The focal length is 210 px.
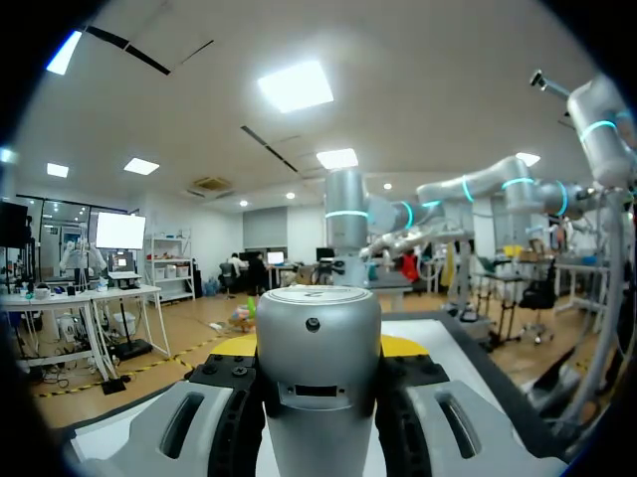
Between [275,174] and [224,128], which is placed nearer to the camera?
[224,128]

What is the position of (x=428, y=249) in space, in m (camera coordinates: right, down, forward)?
(2.784, 0.109, 5.109)

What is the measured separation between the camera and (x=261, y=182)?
416.5 cm

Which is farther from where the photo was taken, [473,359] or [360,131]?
[360,131]

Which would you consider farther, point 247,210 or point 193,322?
point 247,210

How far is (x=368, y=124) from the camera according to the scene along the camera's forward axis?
2.332m

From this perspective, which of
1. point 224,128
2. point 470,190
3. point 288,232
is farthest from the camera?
point 288,232

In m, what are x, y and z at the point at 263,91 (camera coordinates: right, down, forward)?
(-0.603, -1.550, 1.641)

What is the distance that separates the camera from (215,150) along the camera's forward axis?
2636 mm

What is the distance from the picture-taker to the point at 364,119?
2238 mm

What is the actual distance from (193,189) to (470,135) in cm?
537.0

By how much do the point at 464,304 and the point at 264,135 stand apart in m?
3.264

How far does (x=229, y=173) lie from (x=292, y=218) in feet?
7.837

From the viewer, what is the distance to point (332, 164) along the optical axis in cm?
353.6

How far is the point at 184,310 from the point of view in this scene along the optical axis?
3232mm

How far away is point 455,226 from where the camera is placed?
6.333 ft

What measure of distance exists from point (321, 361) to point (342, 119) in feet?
8.896

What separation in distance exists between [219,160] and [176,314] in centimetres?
277.8

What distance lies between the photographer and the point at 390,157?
3.229 meters

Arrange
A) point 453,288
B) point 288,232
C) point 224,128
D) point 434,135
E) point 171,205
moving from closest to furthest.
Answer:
point 453,288
point 224,128
point 434,135
point 171,205
point 288,232

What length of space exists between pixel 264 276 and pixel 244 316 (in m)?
2.961

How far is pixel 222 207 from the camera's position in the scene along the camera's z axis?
526.9 centimetres

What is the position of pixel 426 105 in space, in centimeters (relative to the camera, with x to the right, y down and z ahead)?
(118.3, -161.0, 181.1)
